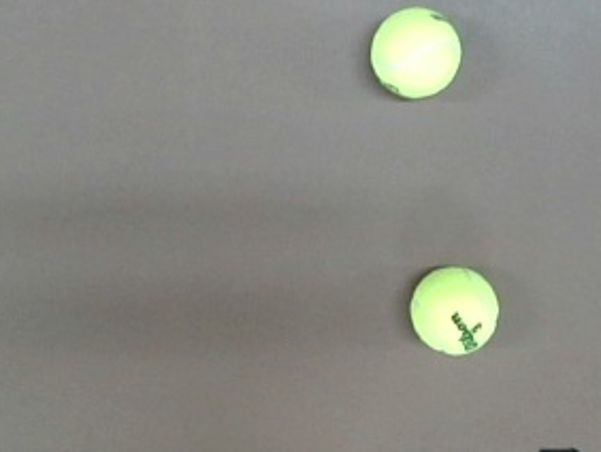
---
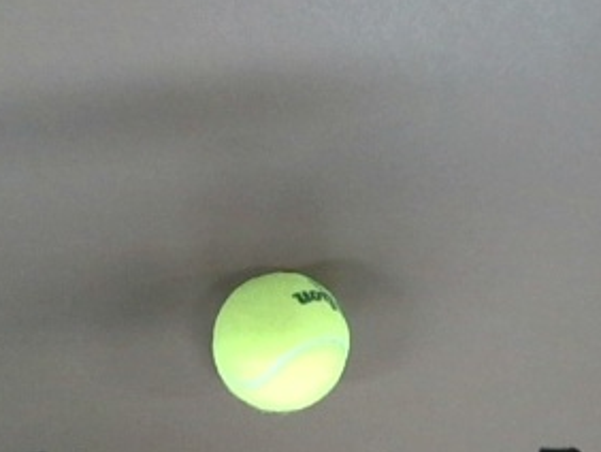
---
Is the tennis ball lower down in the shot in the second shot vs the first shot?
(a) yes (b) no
(a)
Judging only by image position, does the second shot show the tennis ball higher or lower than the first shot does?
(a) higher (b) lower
(b)
